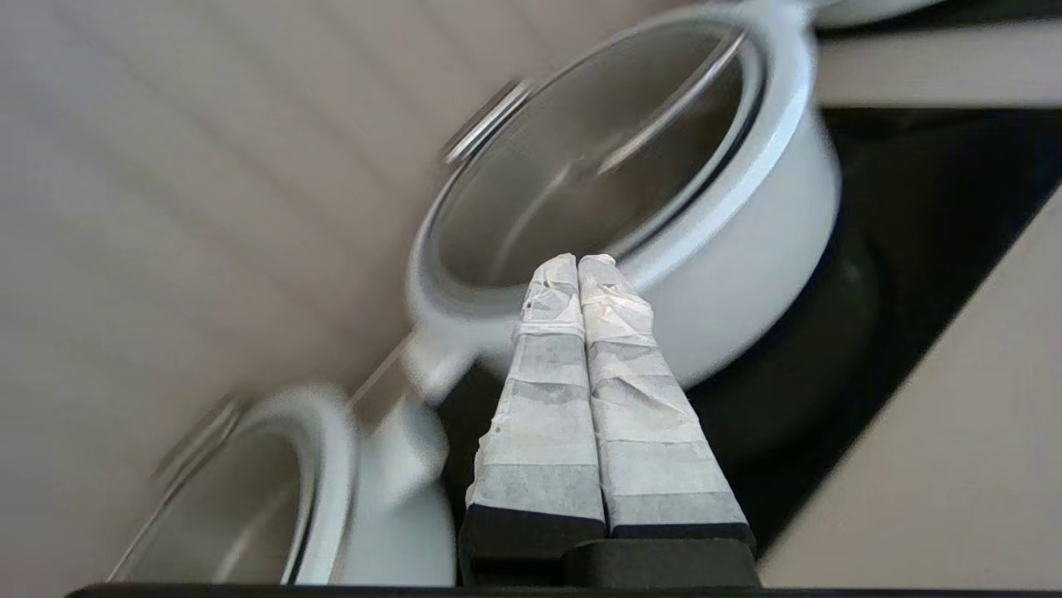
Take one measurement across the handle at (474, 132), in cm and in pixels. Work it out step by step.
Physical size ≈ 12.9 cm
Endpoints: (445, 162), (527, 81)
Size in pixels = √((527 - 445)² + (162 - 81)²) = 115 px
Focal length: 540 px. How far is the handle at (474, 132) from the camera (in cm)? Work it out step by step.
Distance from the camera = focal length · physical size / size in pixels = 540 · 12.9 / 115 = 60.6 cm
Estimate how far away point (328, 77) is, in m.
0.504
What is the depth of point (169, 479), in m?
0.532
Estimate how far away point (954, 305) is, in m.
0.298
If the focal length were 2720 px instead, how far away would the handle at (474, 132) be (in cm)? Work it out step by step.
Distance from the camera = focal length · physical size / size in pixels = 2720 · 12.9 / 115 = 305.1 cm
